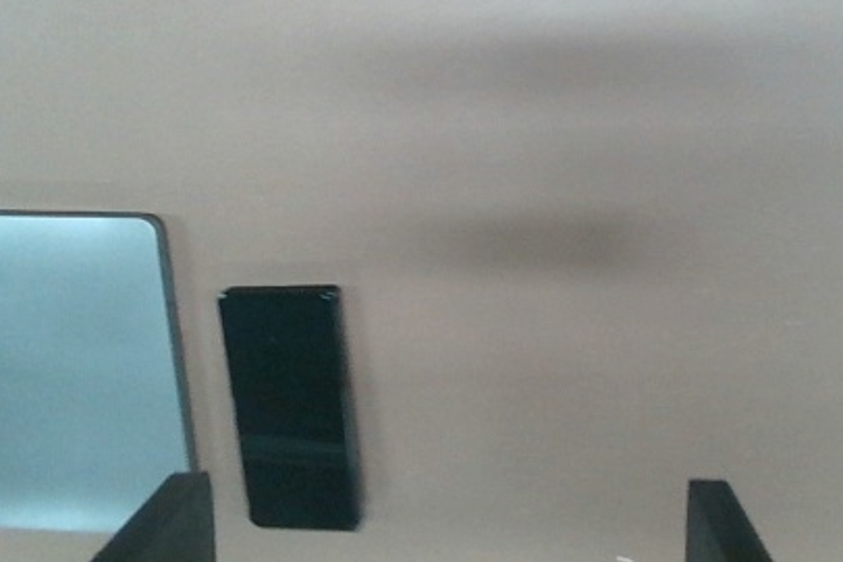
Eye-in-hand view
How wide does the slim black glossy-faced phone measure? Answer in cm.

7.4 cm.

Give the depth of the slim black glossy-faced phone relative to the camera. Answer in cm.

46.9 cm.

